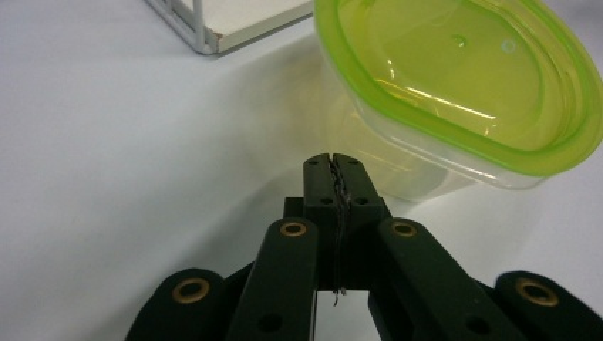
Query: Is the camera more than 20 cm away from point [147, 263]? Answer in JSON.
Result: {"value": false}
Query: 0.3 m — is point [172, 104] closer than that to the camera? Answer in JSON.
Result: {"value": true}
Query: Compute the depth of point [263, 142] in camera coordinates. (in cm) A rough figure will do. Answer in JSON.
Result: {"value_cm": 14}
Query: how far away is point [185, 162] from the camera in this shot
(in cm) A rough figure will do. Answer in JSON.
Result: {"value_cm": 13}
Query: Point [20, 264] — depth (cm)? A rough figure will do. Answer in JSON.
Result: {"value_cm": 10}
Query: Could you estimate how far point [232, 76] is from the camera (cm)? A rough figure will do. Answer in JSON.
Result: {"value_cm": 15}
